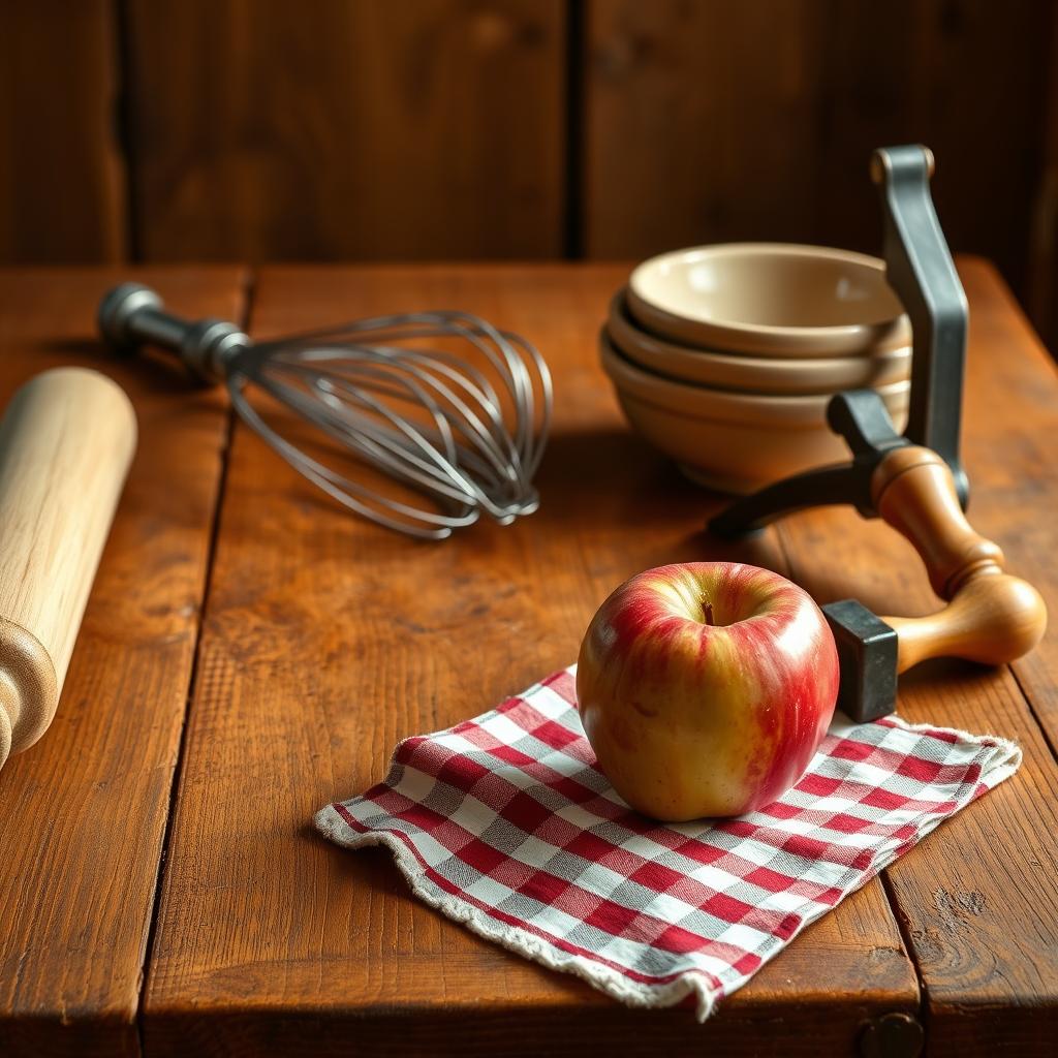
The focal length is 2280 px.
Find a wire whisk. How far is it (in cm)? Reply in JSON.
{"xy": [379, 404], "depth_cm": 101.8}
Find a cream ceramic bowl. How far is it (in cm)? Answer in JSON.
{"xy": [734, 427], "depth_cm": 93.4}
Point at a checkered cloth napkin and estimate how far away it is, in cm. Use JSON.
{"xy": [640, 874], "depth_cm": 72.0}
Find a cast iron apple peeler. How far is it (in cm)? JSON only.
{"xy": [912, 475], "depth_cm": 87.1}
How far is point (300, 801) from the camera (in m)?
0.77
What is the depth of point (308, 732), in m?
0.80
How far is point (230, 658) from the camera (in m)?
0.85
